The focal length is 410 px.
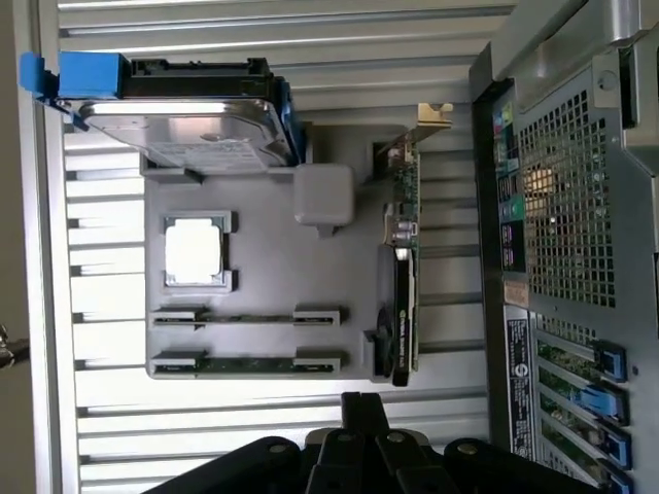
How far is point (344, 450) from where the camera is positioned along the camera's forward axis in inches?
3.92

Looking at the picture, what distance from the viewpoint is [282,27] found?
341mm

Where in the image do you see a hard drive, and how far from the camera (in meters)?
(185, 134), 0.217 meters

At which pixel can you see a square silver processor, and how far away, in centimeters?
(194, 250), 31.8 centimeters

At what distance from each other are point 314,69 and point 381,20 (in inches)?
2.76

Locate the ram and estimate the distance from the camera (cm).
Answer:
[248, 361], 32.5 cm

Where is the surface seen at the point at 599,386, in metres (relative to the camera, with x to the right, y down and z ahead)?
(0.137, 0.068, 0.202)

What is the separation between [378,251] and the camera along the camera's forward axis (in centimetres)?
30.2

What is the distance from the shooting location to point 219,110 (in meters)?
0.189

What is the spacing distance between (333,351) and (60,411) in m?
0.236

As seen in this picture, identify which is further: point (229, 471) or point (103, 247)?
point (103, 247)

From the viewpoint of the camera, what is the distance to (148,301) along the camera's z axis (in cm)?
33.3

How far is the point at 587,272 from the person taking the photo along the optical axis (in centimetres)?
21.4

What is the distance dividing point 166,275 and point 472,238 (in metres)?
0.250

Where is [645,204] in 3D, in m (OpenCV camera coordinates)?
(0.135, -0.020, 0.170)

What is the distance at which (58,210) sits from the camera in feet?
1.114

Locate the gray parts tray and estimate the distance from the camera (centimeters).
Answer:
[268, 256], 33.1 centimeters

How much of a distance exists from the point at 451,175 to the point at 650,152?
0.542 feet

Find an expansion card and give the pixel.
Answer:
[404,268]

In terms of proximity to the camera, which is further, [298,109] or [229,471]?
[298,109]

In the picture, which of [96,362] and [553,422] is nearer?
[553,422]

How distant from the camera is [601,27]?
0.185 m
